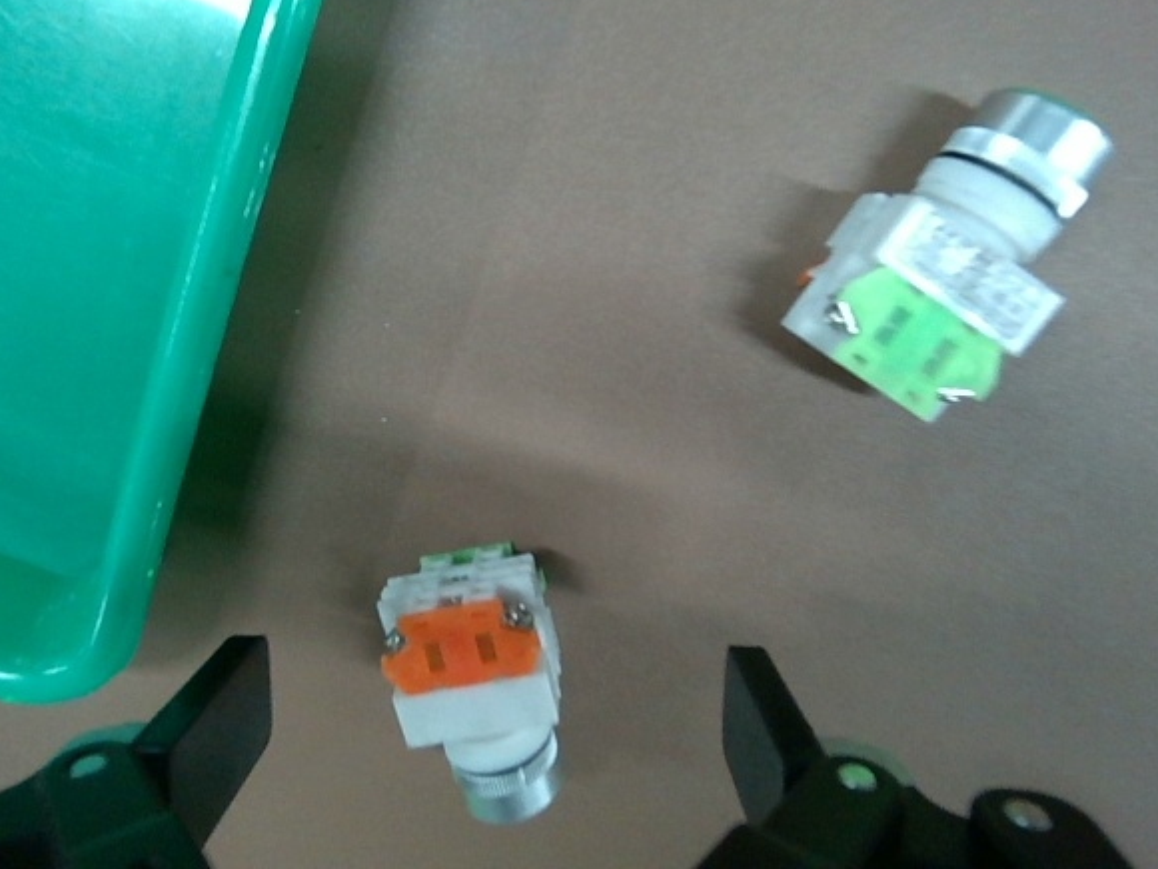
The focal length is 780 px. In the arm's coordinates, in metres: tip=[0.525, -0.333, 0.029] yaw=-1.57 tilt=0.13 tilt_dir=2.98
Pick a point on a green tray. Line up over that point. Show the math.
Green tray: at (42, 210)
Where the gripper would land: (502, 666)
Gap right in the image ≈ -0.104 m
Gap up in the image ≈ 0.102 m
Image right, in the arm's axes = (cos(yaw), sin(yaw)) = (cos(-1.57), sin(-1.57)) = (0.001, -1.000)
Image up, in the arm's axes = (-sin(yaw), cos(yaw)) = (1.000, 0.001)
Move = gap right × image right + gap up × image up = -0.104 × (0.001, -1.000) + 0.102 × (1.000, 0.001) = (0.102, 0.104) m
New position = tip + move = (0.525, -0.333) + (0.102, 0.104) = (0.627, -0.229) m
Length of the move = √(0.102² + 0.104²) = 0.146 m
Lined up to begin with (within 0.02 m)? 0.146 ≥ 0.02, so no
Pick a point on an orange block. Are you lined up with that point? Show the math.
Orange block: at (474, 678)
Where the gripper would land: (502, 666)
Gap right in the image ≈ -0.007 m
Gap up in the image ≈ -0.003 m
Image right, in the arm's axes = (cos(yaw), sin(yaw)) = (cos(-1.57), sin(-1.57)) = (0.001, -1.000)
Image up, in the arm's axes = (-sin(yaw), cos(yaw)) = (1.000, 0.001)
Move = gap right × image right + gap up × image up = -0.007 × (0.001, -1.000) + (-0.003) × (1.000, 0.001) = (-0.003, 0.007) m
New position = tip + move = (0.525, -0.333) + (-0.003, 0.007) = (0.522, -0.326) m
Length of the move = √((-0.003)² + 0.007²) = 0.008 m
Lined up (within 0.02 m)? 0.008 < 0.02, so yes
